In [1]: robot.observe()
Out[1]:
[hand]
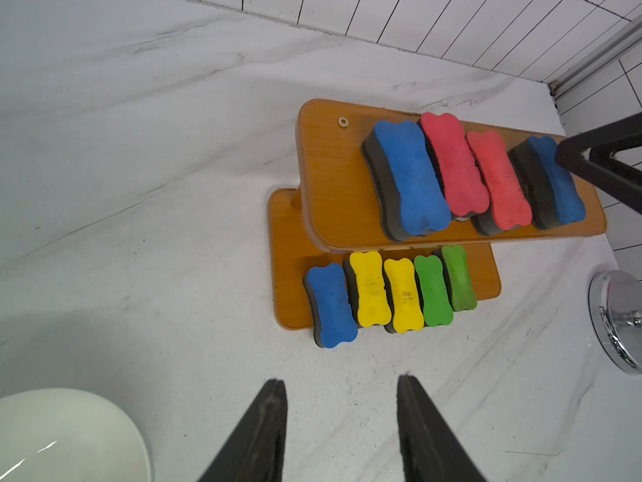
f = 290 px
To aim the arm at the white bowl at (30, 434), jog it 20.7 centimetres to the left and 12.0 centimetres down.
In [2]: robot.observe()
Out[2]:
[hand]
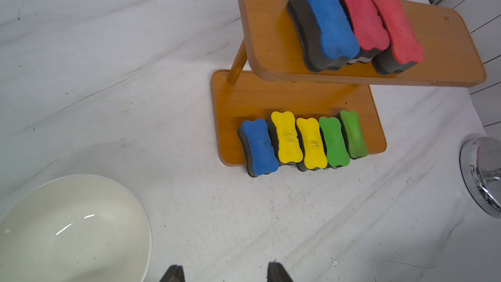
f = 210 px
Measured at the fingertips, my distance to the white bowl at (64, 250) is 20.9 centimetres.
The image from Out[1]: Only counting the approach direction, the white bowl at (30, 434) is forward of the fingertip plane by 5.4 centimetres.
